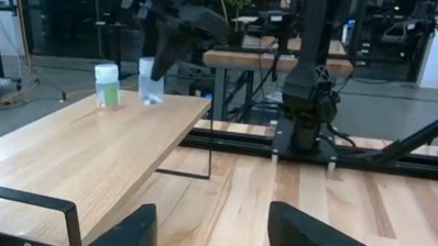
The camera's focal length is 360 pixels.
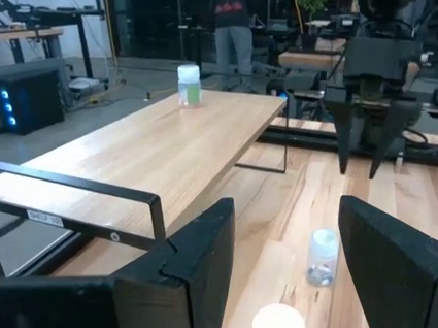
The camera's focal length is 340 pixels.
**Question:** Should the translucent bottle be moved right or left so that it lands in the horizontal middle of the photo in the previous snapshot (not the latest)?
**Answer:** right

